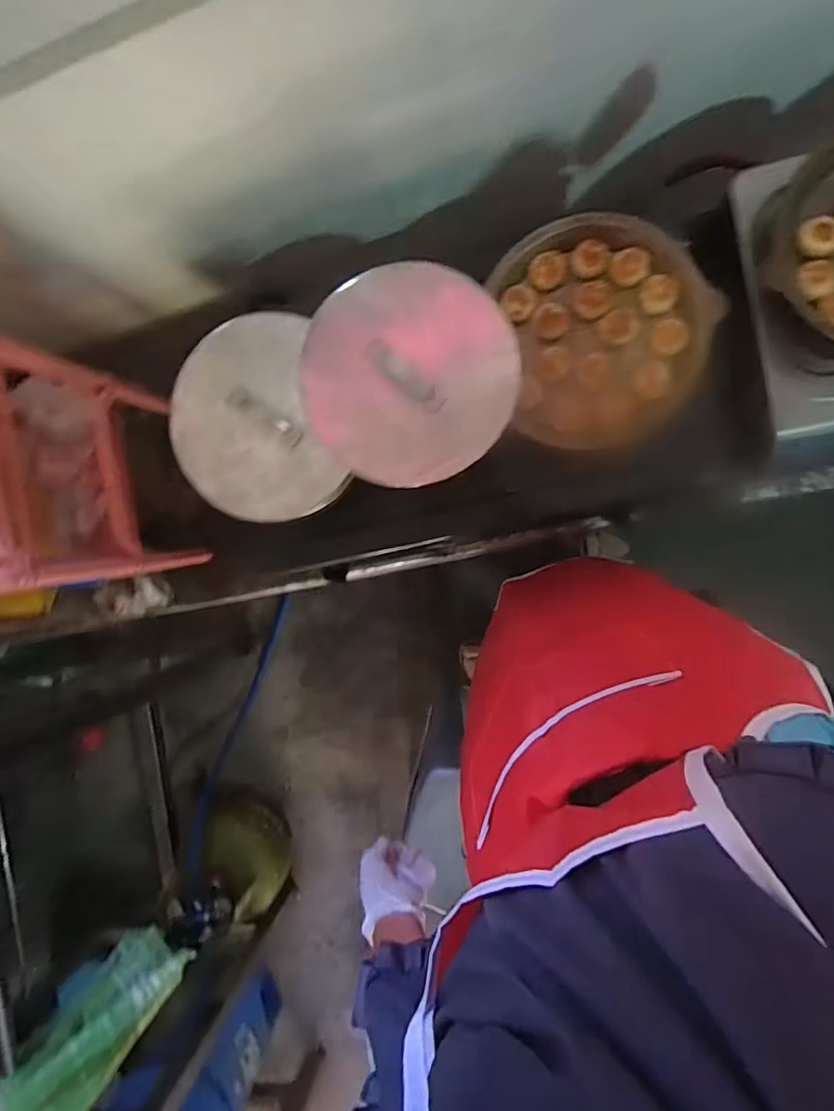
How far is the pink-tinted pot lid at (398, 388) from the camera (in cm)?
63.5
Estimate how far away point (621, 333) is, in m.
0.637
